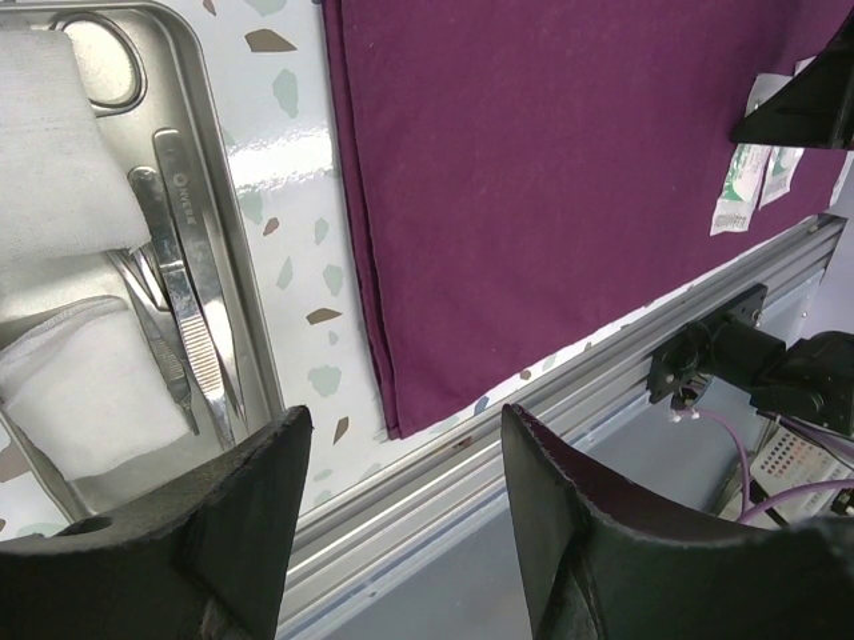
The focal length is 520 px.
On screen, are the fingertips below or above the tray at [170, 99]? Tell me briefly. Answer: The fingertips appear below the tray at [170, 99] in the camera image.
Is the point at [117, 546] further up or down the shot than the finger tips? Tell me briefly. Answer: In the shot, the point at [117, 546] appears further down.
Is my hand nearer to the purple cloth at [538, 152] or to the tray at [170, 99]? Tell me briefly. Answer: Should be the tray.
